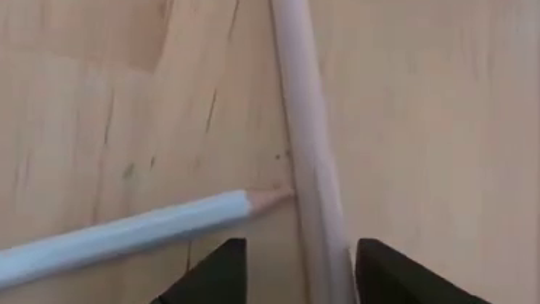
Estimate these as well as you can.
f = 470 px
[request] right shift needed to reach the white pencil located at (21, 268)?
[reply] no
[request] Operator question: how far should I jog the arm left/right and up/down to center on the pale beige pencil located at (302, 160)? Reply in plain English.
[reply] Centering the claw on the pale beige pencil located at (302, 160) means moving it 0.1 cm to the left and 1.9 cm up.
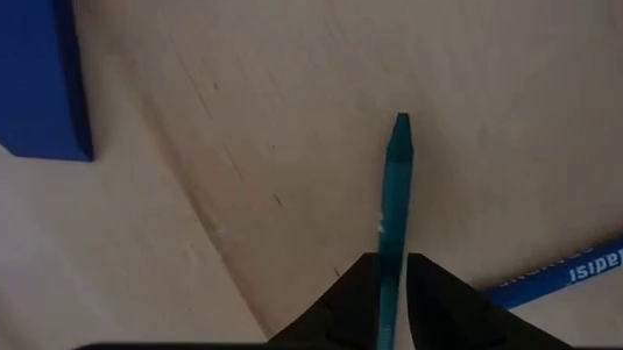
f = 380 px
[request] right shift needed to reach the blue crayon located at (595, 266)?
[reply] yes
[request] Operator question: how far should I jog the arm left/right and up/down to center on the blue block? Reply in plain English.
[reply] Centering the claw on the blue block means moving it 9.2 cm to the left and 5.4 cm up.
